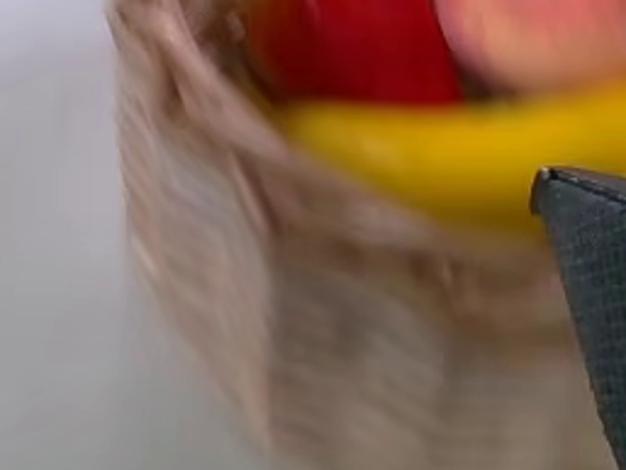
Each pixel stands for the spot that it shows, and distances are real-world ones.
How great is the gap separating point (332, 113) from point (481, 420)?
0.319 feet

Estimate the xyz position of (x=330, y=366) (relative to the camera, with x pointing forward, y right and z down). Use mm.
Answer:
(173, 2, 23)

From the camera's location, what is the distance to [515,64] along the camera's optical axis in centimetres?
26.8

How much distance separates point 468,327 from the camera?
150 millimetres

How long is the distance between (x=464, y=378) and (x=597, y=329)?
0.059 meters

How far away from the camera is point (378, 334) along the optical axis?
6.25 inches

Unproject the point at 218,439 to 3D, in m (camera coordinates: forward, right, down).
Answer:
(0.231, -0.023, 0.048)

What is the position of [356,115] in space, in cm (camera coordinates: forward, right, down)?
(24.1, 1.0, -2.9)

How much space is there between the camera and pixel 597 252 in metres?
0.099

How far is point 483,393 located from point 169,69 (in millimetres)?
75

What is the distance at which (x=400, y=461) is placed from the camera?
18.3 centimetres

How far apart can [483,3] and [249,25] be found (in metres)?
0.064

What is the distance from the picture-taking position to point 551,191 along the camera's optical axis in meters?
0.105

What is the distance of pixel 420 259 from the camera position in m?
0.146

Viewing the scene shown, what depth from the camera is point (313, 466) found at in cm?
21.0

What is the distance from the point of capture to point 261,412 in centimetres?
20.2
